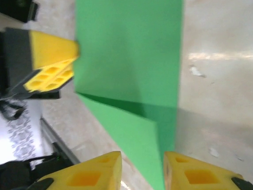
How close are the fingertips to the paper near (128, 52), distance-wise in meters? Answer in a sentence. The distance from the fingertips to the paper near (128, 52) is 0.098 meters.
